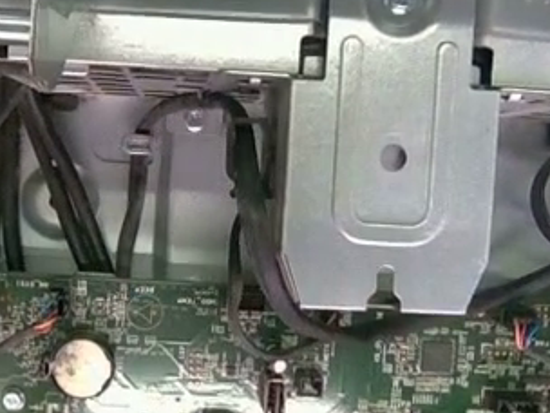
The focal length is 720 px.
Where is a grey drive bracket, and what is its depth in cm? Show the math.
Position in the image: (389, 163)
Opposite edges: (286, 114), (496, 121)
Span in the image = √((496 - 286)² + (121 - 114)²) = 210 px
Real span ≈ 4.9 cm
Depth = focal length · real span / span in the image = 720 · 4.9 / 210 = 16.8 cm
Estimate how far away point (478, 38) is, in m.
0.166
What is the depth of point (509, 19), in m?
0.164
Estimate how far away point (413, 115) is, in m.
0.164
